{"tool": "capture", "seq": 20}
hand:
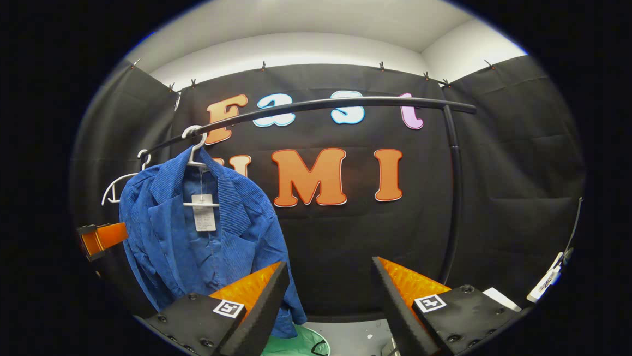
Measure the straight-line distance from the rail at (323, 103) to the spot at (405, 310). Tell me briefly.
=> It comes to 0.304 m.
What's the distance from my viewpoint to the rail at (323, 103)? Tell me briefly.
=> Roughly 0.268 m from the viewpoint.
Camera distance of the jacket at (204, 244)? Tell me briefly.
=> It's roughly 0.343 m from the lens.
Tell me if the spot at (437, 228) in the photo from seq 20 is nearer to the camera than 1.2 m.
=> yes
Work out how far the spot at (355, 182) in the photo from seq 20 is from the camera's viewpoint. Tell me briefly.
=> It's 0.866 m away.
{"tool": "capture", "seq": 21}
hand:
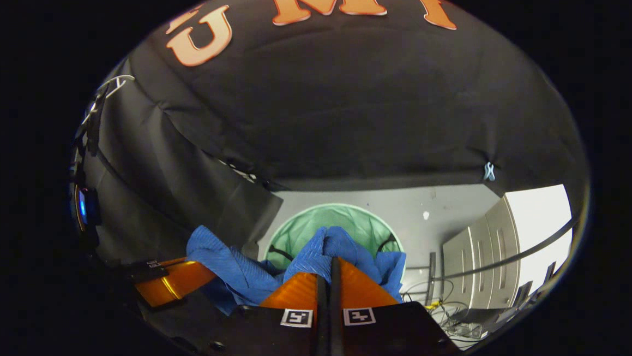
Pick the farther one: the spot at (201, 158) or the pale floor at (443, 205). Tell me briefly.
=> the pale floor at (443, 205)
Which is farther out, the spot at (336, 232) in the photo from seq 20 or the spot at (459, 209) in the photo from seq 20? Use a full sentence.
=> The spot at (336, 232) in the photo from seq 20 is more distant.
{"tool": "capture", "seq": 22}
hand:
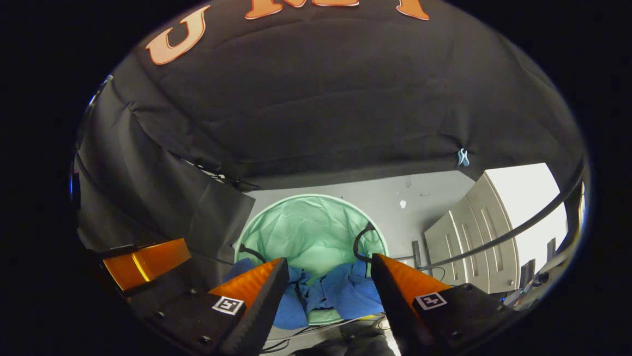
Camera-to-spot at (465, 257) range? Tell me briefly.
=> I'd estimate 0.267 m.
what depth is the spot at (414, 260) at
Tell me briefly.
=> I'd say 0.702 m.
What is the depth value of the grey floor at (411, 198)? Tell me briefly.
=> About 0.991 m from the camera.
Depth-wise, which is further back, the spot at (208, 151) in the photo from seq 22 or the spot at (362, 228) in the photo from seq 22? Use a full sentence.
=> The spot at (208, 151) in the photo from seq 22 sits farther back.
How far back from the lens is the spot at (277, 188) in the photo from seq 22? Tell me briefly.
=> It's roughly 1.119 m from the lens.
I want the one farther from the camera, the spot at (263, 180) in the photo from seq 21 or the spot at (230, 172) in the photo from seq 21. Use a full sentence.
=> The spot at (263, 180) in the photo from seq 21 sits farther back.
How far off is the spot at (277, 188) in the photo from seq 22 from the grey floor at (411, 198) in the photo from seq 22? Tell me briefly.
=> My estimate is 0.874 m.
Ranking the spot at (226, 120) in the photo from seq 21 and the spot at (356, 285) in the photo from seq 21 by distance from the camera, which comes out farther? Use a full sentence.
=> The farther one is the spot at (226, 120) in the photo from seq 21.
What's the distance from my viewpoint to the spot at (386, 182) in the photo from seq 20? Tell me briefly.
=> About 0.859 m from the camera.
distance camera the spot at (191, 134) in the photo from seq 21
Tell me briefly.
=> About 0.688 m from the camera.
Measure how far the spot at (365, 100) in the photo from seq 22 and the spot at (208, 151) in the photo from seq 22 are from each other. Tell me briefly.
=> approx 0.776 m
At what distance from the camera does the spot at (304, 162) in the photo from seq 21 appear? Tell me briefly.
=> 0.918 m or so.
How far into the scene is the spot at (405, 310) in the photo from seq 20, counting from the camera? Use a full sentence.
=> The spot at (405, 310) in the photo from seq 20 sits about 0.054 m away.
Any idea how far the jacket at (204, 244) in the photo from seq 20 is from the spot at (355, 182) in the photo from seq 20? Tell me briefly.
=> Roughly 0.729 m.
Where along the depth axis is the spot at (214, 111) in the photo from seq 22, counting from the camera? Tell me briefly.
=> Roughly 0.569 m.
